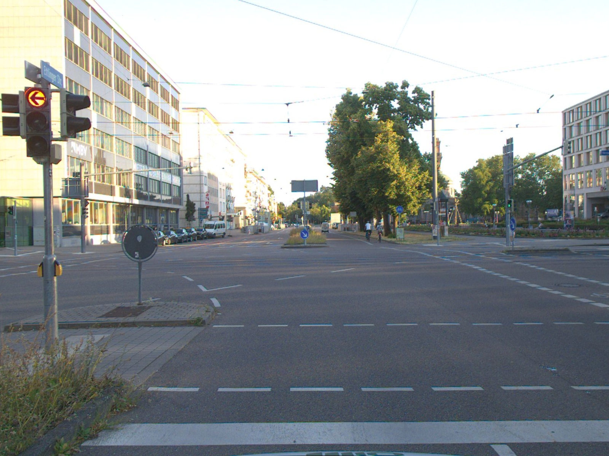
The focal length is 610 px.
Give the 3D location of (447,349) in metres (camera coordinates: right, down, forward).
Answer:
(1.83, 1.49, 7.81)

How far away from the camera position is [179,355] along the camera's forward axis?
756 centimetres

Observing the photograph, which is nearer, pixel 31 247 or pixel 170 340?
pixel 170 340

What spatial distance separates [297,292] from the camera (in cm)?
1436

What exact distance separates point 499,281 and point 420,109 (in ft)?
176

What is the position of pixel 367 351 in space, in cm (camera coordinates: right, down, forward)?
(79, 148, 771)

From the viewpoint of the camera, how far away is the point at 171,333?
9.04 m

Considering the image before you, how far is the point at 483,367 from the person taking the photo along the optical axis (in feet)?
22.5

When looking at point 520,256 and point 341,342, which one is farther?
point 520,256

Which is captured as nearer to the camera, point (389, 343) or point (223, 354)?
point (223, 354)

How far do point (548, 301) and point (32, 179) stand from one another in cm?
4965

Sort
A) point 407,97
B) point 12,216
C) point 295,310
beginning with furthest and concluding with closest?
point 407,97 > point 12,216 > point 295,310

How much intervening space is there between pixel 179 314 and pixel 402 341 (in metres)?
3.96

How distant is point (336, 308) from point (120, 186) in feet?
200

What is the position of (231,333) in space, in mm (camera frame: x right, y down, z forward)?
(-1073, 1480, 9071)

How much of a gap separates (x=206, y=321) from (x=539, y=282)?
32.0 feet

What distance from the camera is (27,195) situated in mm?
53086

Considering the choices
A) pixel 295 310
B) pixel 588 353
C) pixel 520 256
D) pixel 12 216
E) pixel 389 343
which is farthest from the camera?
pixel 12 216

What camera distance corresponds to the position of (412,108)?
214ft

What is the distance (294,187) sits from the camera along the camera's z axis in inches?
1821

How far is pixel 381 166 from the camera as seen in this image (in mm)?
58491

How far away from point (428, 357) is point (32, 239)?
52.1 meters

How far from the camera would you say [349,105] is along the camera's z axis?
67.9 meters
